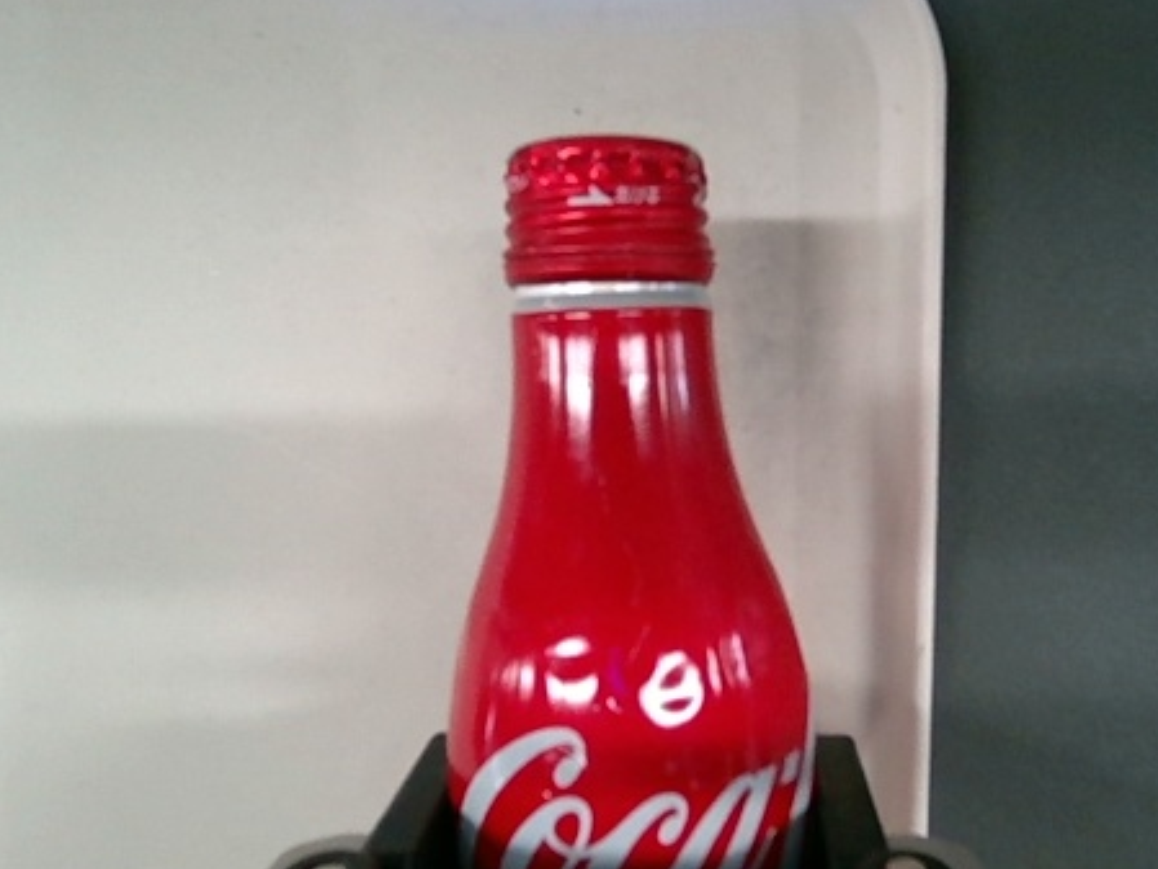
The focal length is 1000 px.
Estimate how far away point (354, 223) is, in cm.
18.5
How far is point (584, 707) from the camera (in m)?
0.12
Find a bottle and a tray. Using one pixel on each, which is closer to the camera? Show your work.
Bottle: at (633, 731), depth ≈ 11.7 cm
Tray: at (184, 143), depth ≈ 18.4 cm
Compare the depths: 11.7 < 18.4
Closer to the camera: bottle
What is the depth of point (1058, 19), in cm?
17.8
